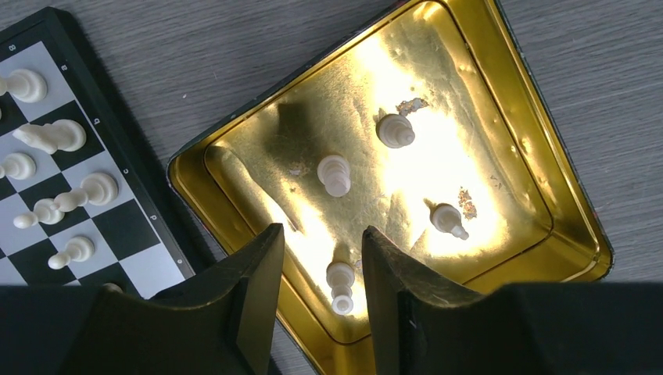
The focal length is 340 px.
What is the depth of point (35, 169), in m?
0.20
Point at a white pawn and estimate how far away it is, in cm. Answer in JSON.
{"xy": [79, 248], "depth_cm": 20.5}
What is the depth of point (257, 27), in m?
0.19
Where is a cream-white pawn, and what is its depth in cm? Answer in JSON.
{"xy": [17, 166], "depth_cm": 19.2}
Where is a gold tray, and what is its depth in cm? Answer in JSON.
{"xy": [429, 66], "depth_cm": 19.5}
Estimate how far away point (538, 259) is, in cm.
21.0
